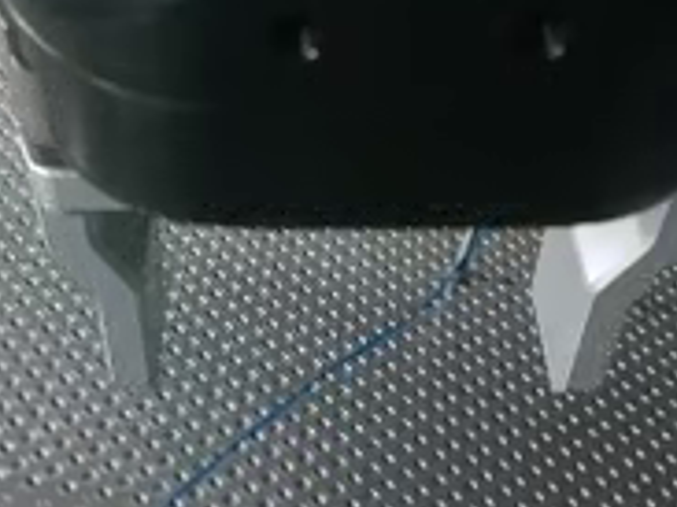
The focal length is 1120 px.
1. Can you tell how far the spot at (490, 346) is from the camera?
76.6 cm
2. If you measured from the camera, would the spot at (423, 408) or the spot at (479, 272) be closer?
the spot at (423, 408)
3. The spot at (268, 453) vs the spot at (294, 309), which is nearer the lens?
the spot at (268, 453)
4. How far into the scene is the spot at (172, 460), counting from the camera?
63.3 cm
